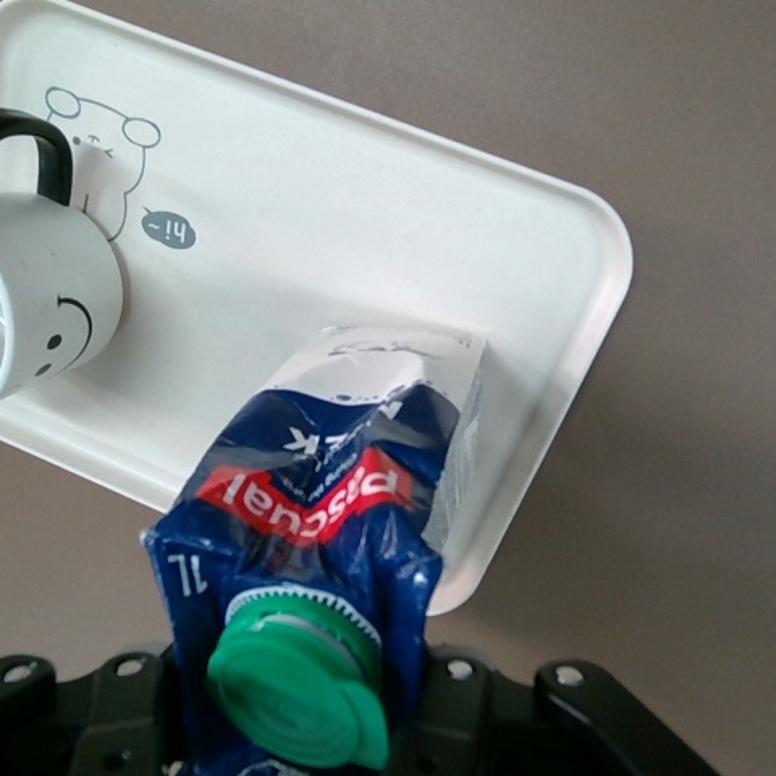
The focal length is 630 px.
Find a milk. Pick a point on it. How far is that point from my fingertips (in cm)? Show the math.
Where the fingertips would meet: at (313, 618), depth: about 16.4 cm
Milk: at (319, 485), depth: about 13.6 cm
Ahead = object depth - fingertip depth = 13.6 - 16.4 = -2.8 cm
Right of the fingertips: about 0.3 cm
Down from the fingertips: about -3.9 cm
Total distance = sqrt(ahead^2 + right^2 + down^2) = sqrt((-2.8)^2 + 0.3^2 + (-3.9)^2) = 4.8 cm
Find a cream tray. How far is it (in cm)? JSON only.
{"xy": [366, 209], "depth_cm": 27.7}
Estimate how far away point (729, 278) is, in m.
0.258
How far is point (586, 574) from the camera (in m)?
0.308
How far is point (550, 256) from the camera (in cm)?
26.7
